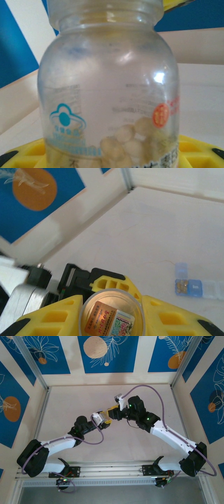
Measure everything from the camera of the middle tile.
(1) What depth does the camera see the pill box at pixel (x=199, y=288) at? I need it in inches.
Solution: around 12.8 inches
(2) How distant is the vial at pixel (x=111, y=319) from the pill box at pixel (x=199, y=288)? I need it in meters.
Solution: around 0.322 meters
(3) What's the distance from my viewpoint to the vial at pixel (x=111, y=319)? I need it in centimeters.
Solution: around 7.8 centimeters
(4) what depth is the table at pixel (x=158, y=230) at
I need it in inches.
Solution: around 20.1 inches
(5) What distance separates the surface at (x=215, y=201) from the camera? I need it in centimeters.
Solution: around 50.4 centimeters
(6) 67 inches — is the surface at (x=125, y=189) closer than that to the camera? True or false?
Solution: true
